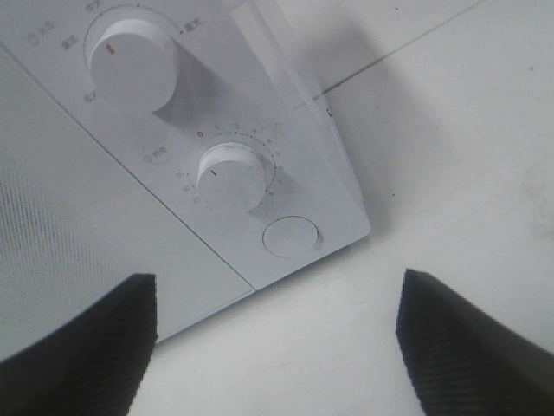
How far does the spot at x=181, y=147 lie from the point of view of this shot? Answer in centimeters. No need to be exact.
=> Around 23 centimeters.
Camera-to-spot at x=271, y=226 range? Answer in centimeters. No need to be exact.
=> Around 27 centimeters.
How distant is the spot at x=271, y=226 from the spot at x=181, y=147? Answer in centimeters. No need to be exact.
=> Around 8 centimeters.
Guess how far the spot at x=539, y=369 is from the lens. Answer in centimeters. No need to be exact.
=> Around 7 centimeters.
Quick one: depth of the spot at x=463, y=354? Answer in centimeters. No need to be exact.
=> Around 9 centimeters.
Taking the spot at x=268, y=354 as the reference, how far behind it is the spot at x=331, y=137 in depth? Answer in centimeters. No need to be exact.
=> Around 5 centimeters.
